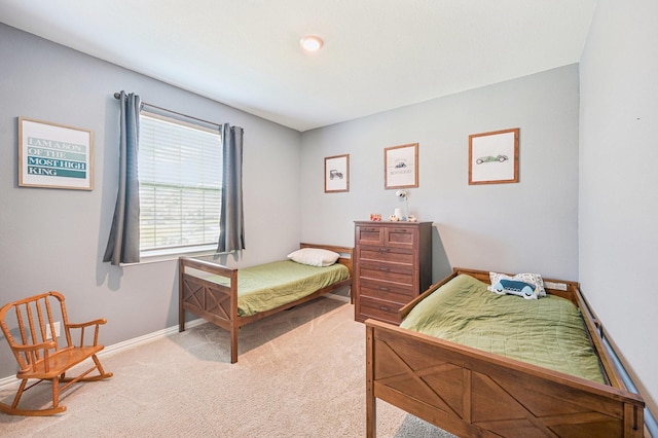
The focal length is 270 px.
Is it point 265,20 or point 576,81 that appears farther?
point 576,81

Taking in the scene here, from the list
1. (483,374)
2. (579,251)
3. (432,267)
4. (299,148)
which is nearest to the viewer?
(483,374)

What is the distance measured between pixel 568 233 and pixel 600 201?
96 centimetres

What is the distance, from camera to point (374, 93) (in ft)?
10.0

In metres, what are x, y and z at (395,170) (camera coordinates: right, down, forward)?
(0.85, -0.63, 3.52)

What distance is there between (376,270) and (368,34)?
7.41 ft

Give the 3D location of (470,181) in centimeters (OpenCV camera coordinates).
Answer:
(154, -41, 299)

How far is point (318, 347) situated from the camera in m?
2.63

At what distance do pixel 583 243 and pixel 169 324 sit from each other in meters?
3.95

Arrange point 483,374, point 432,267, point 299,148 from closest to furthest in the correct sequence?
point 483,374 < point 432,267 < point 299,148

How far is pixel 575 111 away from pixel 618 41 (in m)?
1.34

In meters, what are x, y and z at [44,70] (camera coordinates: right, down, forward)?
(-2.23, -1.17, 2.16)

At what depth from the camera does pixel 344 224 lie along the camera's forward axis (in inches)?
158

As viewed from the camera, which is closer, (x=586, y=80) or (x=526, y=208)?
(x=586, y=80)

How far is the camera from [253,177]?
377cm

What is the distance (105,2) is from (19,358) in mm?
2332

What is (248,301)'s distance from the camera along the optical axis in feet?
8.23

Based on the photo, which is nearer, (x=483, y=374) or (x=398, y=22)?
(x=483, y=374)

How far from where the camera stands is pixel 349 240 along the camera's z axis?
399 centimetres

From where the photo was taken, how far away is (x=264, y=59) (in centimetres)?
238

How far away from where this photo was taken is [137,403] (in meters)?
1.84

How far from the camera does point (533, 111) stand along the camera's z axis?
2.65 m

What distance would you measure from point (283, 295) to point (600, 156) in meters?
2.71
